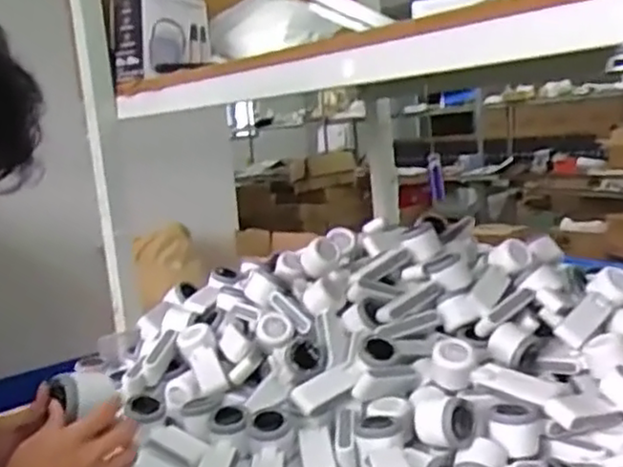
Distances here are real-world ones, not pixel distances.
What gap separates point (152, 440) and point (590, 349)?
0.596 meters

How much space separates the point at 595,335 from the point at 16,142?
775 mm

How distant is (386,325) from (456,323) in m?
0.105

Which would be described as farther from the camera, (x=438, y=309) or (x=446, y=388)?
(x=438, y=309)

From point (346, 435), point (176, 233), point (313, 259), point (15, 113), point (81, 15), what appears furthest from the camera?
point (176, 233)

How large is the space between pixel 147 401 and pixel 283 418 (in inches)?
7.84

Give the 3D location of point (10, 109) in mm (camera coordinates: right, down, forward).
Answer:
(-260, -107, 607)

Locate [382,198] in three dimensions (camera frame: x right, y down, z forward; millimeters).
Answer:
(169, -84, 1681)

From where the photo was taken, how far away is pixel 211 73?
3.533ft

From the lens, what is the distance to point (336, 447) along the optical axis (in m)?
0.831

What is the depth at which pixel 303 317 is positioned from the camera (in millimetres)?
1095

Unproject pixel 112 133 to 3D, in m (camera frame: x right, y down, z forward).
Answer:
(-0.346, -0.174, 1.220)

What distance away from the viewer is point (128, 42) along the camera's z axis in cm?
121.3

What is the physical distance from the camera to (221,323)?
3.721ft

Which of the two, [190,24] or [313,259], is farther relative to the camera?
[190,24]

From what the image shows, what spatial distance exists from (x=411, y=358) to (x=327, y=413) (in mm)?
147

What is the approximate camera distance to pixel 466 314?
1.047m

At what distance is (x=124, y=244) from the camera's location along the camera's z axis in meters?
1.242

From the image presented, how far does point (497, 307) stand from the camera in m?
1.027

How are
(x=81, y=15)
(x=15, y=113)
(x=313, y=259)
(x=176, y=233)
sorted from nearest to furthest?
(x=15, y=113)
(x=313, y=259)
(x=81, y=15)
(x=176, y=233)

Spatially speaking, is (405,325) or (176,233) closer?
(405,325)

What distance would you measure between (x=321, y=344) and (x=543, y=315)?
32.6 centimetres

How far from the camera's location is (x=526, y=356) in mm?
978
